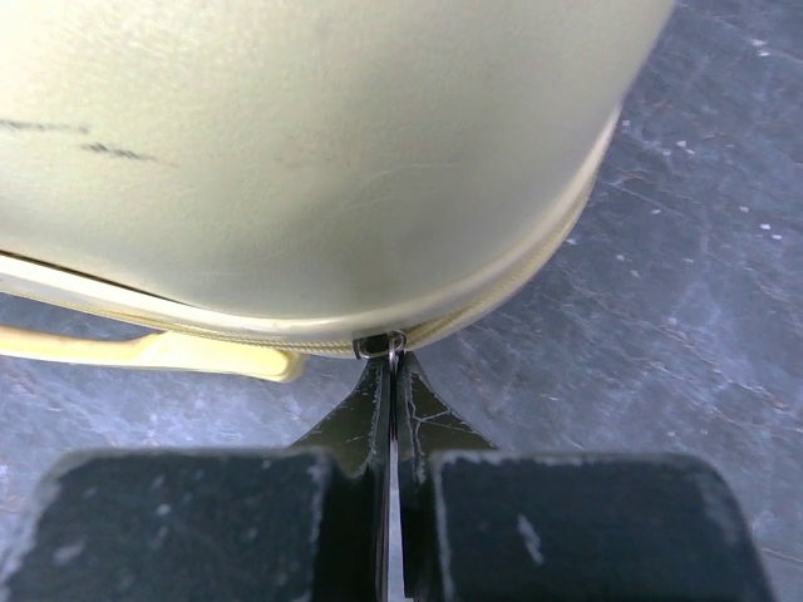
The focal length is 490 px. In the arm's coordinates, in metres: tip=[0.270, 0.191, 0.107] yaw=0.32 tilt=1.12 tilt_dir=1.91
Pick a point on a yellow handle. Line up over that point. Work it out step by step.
Yellow handle: at (166, 350)
Going straight down, the gripper lands at: (395, 358)
Offset right in the picture ≈ -0.075 m
Offset up in the picture ≈ 0.004 m
Picture right, in the arm's axes = (cos(yaw), sin(yaw)) = (cos(0.32), sin(0.32)) = (0.949, 0.315)
Picture up, in the arm's axes = (-sin(yaw), cos(yaw)) = (-0.315, 0.949)
Move = offset right * picture right + offset up * picture up = -0.075 * (0.949, 0.315) + 0.004 * (-0.315, 0.949) = (-0.072, -0.020) m
Target = tip + move = (0.270, 0.191) + (-0.072, -0.020) = (0.198, 0.171) m
Length of the move = sqrt((-0.072)^2 + (-0.020)^2) = 0.075 m
Lined up to begin with (within 0.02 m)? 0.075 >= 0.02, so no
